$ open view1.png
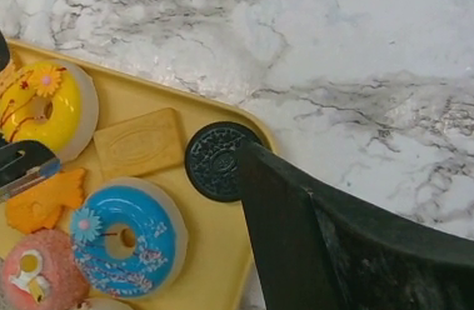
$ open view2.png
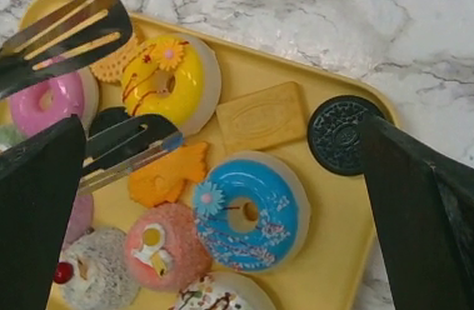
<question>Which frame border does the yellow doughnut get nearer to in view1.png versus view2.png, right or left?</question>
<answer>Left</answer>
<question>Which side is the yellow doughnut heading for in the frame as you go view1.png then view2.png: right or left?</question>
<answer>Right</answer>
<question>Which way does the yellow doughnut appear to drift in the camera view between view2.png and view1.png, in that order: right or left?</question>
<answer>Left</answer>
